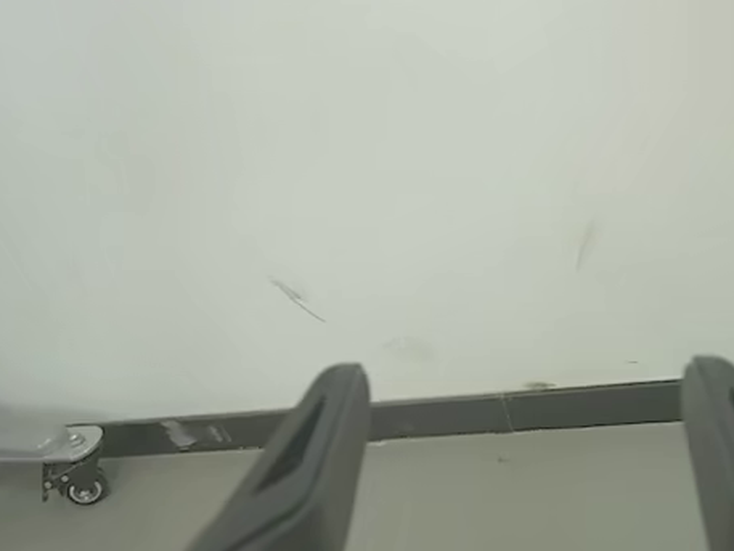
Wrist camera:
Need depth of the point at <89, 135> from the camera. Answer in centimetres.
Roughly 65.6 cm.
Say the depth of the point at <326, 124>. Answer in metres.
Roughly 0.586 m.
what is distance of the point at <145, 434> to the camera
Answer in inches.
Roughly 33.3 in.
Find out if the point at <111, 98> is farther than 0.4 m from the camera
Yes.
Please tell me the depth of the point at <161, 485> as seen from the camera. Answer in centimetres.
Roughly 80.8 cm.
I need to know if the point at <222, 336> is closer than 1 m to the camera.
Yes.
